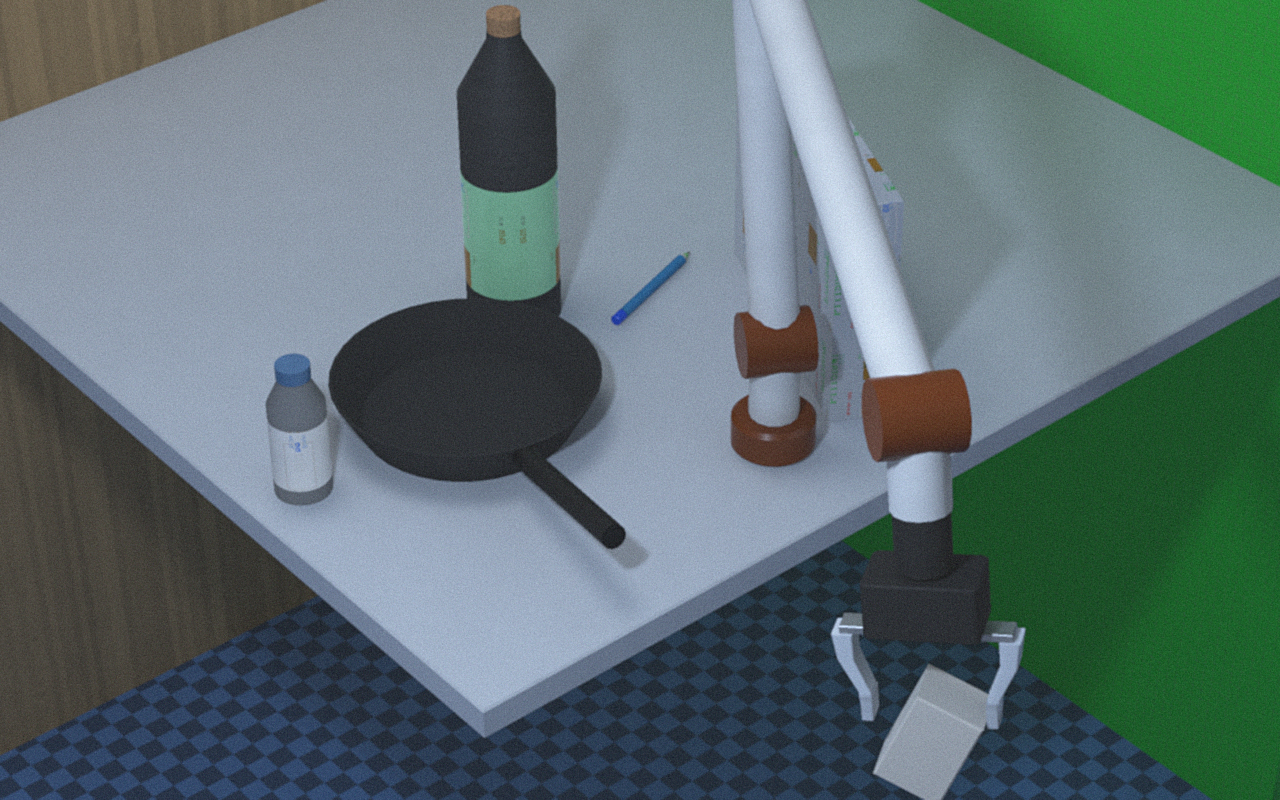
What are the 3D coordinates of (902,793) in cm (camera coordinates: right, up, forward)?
(30.4, -45.5, 328.2)

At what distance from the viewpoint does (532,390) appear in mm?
2535

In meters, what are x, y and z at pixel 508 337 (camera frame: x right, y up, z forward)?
(-0.119, 0.057, 2.577)

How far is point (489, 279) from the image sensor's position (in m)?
2.579

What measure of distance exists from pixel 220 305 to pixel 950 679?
3.060 ft

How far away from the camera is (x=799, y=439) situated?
2.434 metres

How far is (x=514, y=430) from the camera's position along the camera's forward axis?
248.6 cm

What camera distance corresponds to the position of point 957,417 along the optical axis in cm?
188.7

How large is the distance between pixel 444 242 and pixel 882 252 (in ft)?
2.711

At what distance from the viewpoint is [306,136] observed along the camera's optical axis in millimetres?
2903

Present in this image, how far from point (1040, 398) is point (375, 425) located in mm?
591

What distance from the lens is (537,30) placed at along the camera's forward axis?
121.35 inches

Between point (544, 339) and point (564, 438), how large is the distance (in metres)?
0.143

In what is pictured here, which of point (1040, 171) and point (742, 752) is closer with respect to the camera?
point (1040, 171)

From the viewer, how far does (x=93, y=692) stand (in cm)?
339.5

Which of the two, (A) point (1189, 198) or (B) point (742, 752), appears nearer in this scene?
(A) point (1189, 198)

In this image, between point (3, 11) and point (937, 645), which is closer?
point (3, 11)
